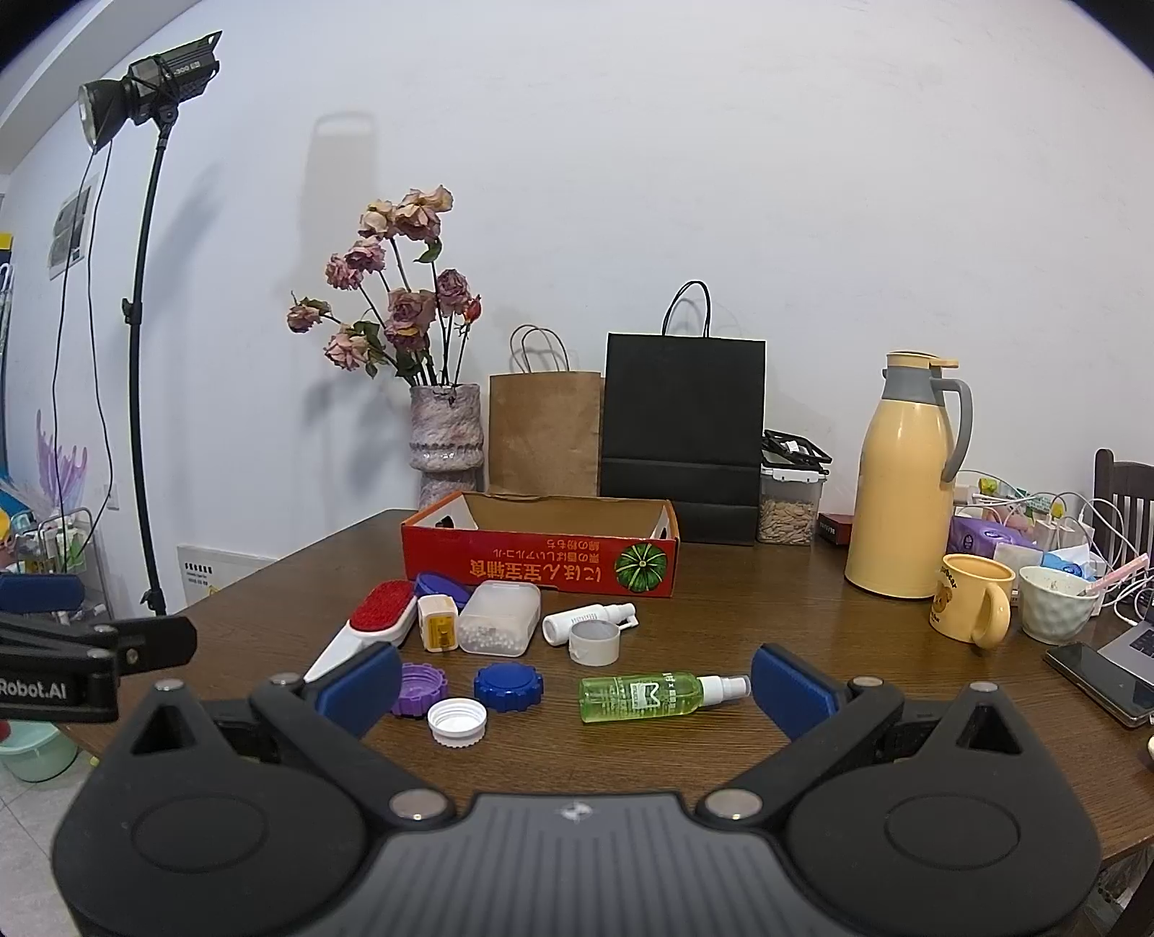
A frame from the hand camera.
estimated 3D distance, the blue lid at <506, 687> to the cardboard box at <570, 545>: 25.0 centimetres
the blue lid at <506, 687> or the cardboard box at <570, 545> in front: the blue lid
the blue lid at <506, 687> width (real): 5.3 centimetres
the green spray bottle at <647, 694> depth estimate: 37.1 centimetres
